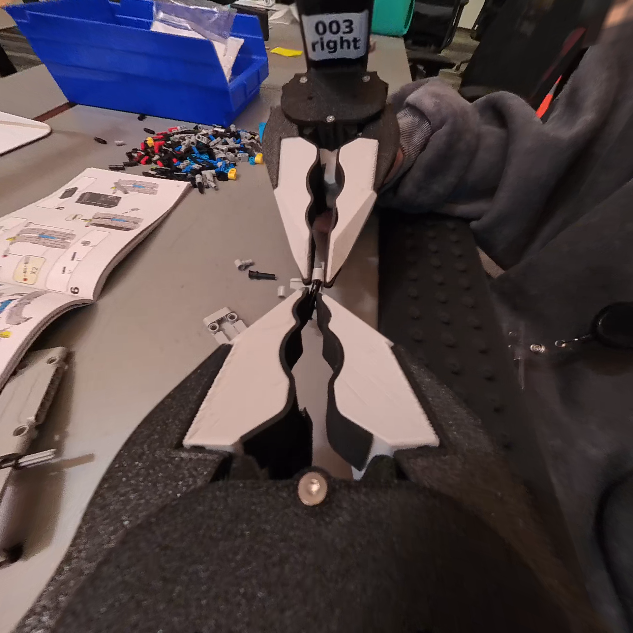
Compute the depth of the grey table at (192, 274) in camera coordinates.
Its depth is about 9.6 in.
please estimate depth for the blue bin at (137, 61)
That's 14.5 in.
Which is the more distant of the spot at pixel (111, 330) and the spot at pixel (222, 244)?
The spot at pixel (222, 244) is the more distant one.
How far does the loose black pin at (262, 275) lie from the point of view of this shot?
Roughly 9.7 in.
More than 5.2 in between the camera and the open booklet at (85, 233)? Reply YES or NO.
YES
Would you say the spot at pixel (430, 15) is behind the spot at pixel (68, 110), depth-wise, from the camera's view? Reply YES or NO.
YES
Pick the nearer of the spot at pixel (460, 280) and the spot at pixel (621, 496).
The spot at pixel (621, 496) is closer.
Range to the spot at pixel (314, 136)?
The spot at pixel (314, 136) sits about 7.3 in away.
